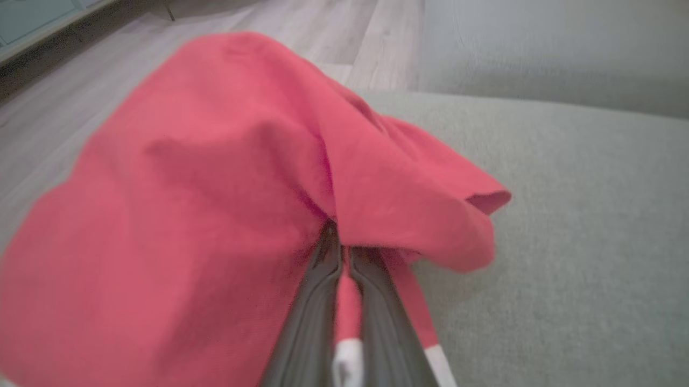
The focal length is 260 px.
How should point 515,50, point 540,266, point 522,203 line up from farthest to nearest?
point 515,50, point 522,203, point 540,266

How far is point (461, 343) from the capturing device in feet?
0.421

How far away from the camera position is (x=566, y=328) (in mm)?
127

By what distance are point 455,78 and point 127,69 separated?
1487 mm

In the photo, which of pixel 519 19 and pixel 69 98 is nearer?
pixel 519 19

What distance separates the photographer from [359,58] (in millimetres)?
1081

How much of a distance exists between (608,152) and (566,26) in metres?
0.320

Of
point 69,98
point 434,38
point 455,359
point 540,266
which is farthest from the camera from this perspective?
point 69,98

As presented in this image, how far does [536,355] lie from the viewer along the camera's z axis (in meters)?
0.122

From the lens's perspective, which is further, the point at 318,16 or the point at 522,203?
the point at 318,16

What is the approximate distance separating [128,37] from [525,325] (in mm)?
2118

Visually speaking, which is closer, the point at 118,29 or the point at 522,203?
the point at 522,203

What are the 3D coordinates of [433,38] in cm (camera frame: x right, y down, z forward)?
(18.5, -34.8, 53.8)

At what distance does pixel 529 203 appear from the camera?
172 mm

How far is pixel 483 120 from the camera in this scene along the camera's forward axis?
23.4 cm

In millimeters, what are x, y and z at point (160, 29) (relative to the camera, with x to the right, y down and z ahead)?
(-1048, -1002, 1438)

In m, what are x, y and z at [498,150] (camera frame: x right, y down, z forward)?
(0.122, -0.043, 0.206)

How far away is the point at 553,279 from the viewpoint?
141 mm

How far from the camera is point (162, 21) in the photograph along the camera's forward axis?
59.98 inches

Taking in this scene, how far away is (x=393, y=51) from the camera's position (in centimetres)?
110.4

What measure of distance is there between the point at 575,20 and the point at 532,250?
1.497ft

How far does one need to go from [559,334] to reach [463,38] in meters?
0.454

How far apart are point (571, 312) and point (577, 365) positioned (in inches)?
0.99
